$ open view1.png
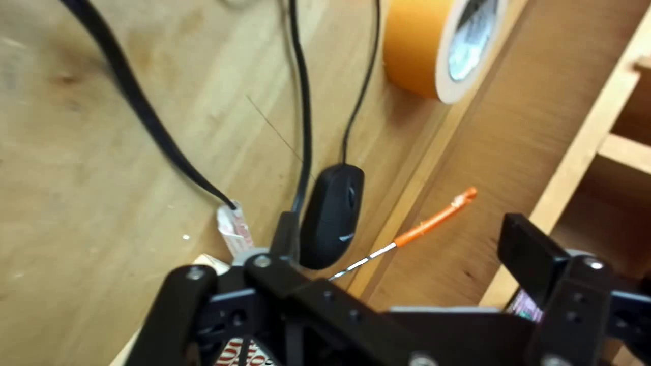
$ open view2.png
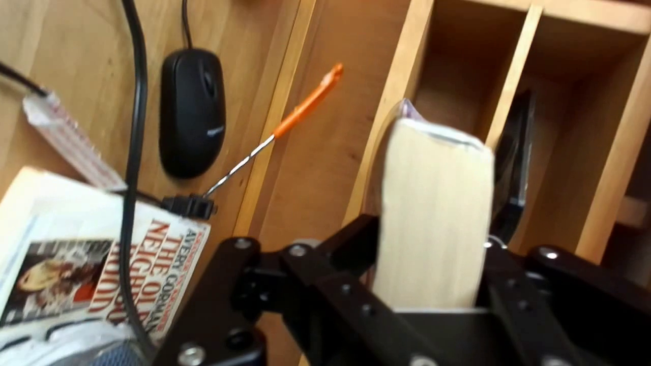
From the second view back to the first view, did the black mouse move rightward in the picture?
Yes
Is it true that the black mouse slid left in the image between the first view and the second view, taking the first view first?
Yes
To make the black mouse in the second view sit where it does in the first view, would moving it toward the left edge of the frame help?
No
